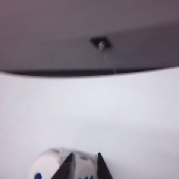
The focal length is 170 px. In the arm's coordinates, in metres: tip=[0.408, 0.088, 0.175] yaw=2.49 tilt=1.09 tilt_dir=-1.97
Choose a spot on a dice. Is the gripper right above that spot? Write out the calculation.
Dice: at (50, 164)
Spot straight below the gripper: (156, 171)
Offset right in the picture: about -0.143 m
Offset up in the picture: about 0.006 m
Picture right, in the arm's axes = (cos(yaw), sin(yaw)) = (cos(2.49), sin(2.49)) = (-0.795, 0.606)
Picture up, in the arm's axes = (-sin(yaw), cos(yaw)) = (-0.606, -0.795)
Move = offset right * picture right + offset up * picture up = -0.143 * (-0.795, 0.606) + 0.006 * (-0.606, -0.795) = (0.110, -0.091) m
Goal = tip + move = (0.408, 0.088) + (0.110, -0.091) = (0.518, -0.003) m
Distance to move = sqrt(0.110^2 + (-0.091)^2) = 0.143 m
Lined up (within 0.02 m)? 0.143 >= 0.02, so no
